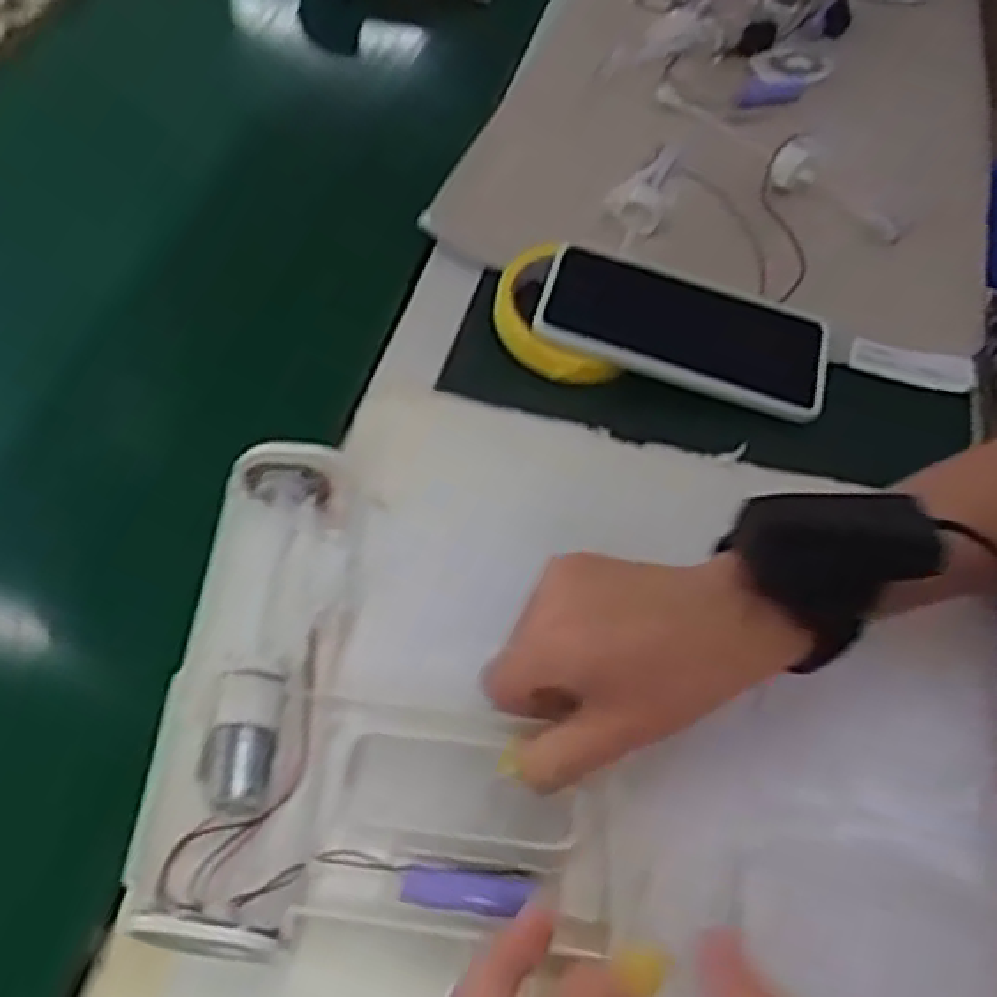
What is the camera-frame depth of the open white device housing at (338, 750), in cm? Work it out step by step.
Edge pixels: (271, 442), (271, 957)
Real size across the line of sight ≈ 21.3 cm
Size in the image = 957 - 442 = 515 px
Focal length ≈ 1010 px
Distance = focal length · real size / size in the image = 1010 · 21.3 / 515 = 41.8 cm
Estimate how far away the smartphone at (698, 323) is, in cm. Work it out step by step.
Edge pixels: (541, 290), (826, 377)
Real size across the line of sight ≈ 17.3 cm
Size in the image = √((826 - 541)² + (377 - 290)²) = 298 px
Distance = focal length · real size / size in the image = 1010 · 17.3 / 298 = 58.6 cm
